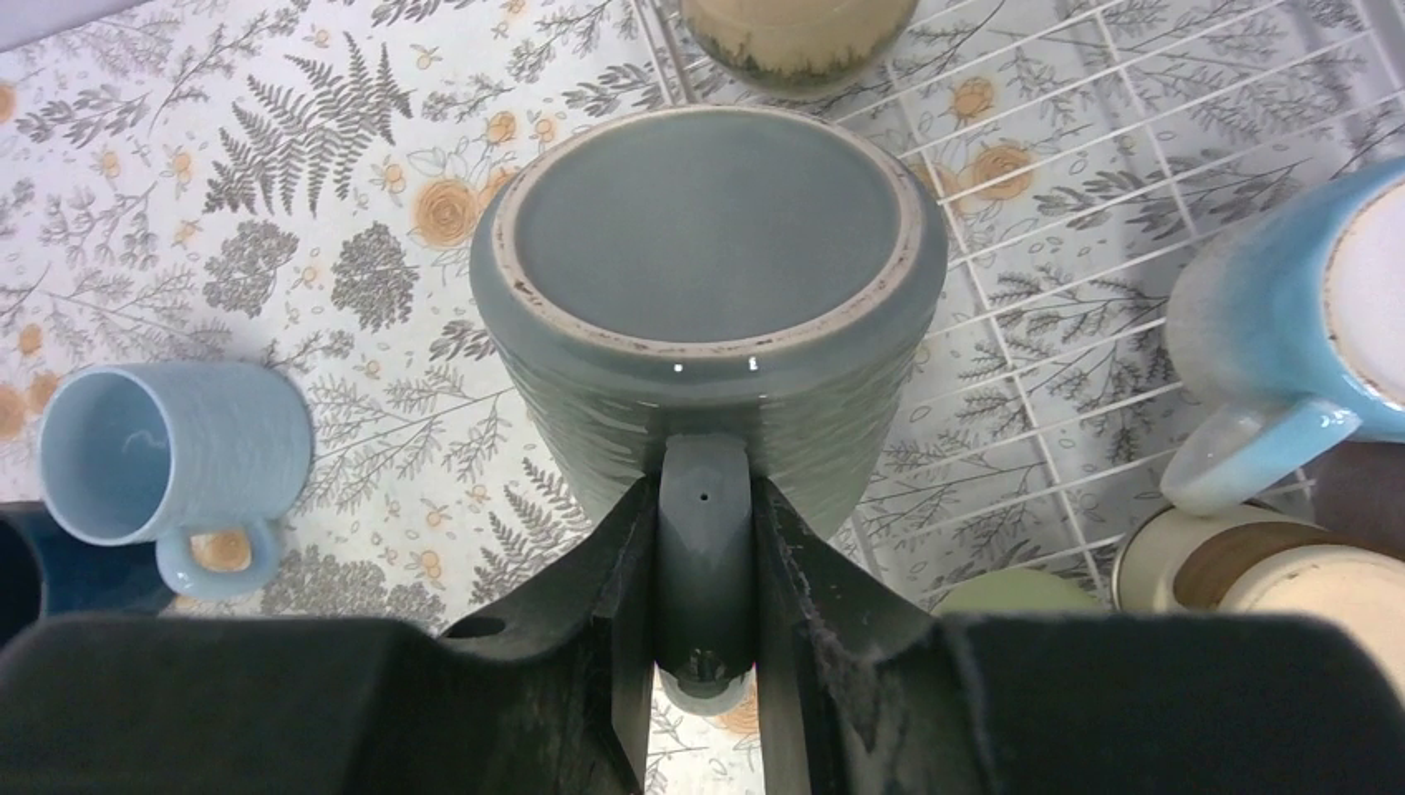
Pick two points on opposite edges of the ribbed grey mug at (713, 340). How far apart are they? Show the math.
Physical size ≈ 9.8 cm
Endpoints: (557, 459), (918, 185)
Apparent size = √((918 − 557)² + (459 − 185)²) = 453 px
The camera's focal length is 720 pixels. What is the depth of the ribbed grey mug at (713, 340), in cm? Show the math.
Depth = focal length × physical size / apparent size = 720 × 9.8 / 453 = 15.6 cm
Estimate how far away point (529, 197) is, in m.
0.157
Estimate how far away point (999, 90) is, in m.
0.344
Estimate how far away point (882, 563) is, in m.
0.358
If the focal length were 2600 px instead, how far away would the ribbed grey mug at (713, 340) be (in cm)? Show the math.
Depth = focal length × physical size / apparent size = 2600 × 9.8 / 453 = 56.2 cm
